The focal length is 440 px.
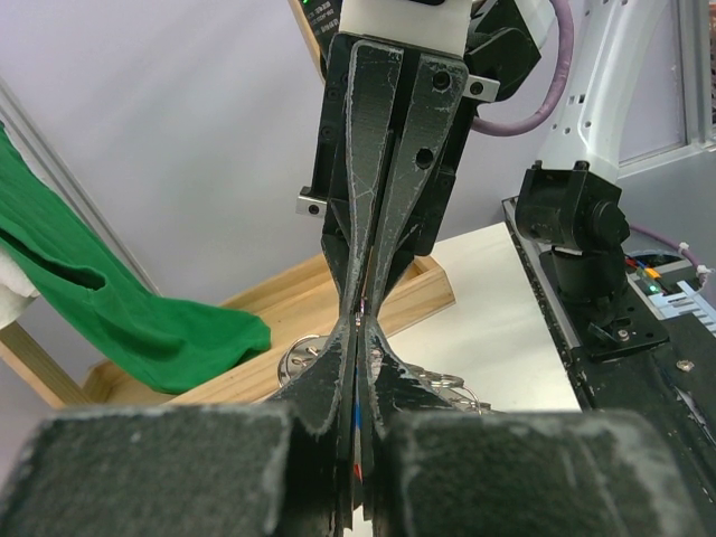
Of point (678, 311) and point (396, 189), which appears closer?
point (396, 189)

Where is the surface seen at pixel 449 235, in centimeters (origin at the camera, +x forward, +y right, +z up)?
(79.4, 15.3, 5.9)

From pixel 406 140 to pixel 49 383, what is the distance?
2.039 feet

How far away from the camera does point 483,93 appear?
0.201m

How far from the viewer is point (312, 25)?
0.839 feet

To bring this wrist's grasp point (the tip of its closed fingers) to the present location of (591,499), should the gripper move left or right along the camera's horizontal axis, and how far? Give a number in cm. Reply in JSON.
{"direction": "right", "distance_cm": 1.8}

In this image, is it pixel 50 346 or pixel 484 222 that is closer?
pixel 50 346

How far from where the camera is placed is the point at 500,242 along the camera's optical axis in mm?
644

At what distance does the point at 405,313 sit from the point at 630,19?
14.62 inches

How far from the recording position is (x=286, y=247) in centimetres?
82.8

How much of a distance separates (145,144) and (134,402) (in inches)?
16.90

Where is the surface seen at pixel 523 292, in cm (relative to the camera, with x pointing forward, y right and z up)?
(52.7, 19.1, -3.0)

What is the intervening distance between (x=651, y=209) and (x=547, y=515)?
647mm

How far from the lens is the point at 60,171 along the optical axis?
0.781 meters

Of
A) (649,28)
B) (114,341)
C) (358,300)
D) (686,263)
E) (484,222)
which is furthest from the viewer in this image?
(484,222)

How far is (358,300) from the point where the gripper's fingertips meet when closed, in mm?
25

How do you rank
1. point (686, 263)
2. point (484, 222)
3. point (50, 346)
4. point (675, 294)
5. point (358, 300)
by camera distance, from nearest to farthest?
point (358, 300), point (675, 294), point (686, 263), point (50, 346), point (484, 222)

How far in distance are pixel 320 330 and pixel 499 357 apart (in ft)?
0.705

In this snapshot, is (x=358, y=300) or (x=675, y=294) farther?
(x=675, y=294)

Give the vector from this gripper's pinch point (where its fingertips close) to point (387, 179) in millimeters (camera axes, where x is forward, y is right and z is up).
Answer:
(38, 12, 57)

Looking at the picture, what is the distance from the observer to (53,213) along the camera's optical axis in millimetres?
558

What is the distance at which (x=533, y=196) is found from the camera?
0.417 metres

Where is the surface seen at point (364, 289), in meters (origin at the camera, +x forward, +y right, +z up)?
(0.176, 0.000, -0.009)

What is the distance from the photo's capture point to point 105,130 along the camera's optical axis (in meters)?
0.746

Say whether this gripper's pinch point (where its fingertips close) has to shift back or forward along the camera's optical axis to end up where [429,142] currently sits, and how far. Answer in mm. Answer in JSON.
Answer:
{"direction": "forward", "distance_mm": 36}

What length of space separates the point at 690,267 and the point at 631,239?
84mm

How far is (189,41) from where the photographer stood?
670 mm
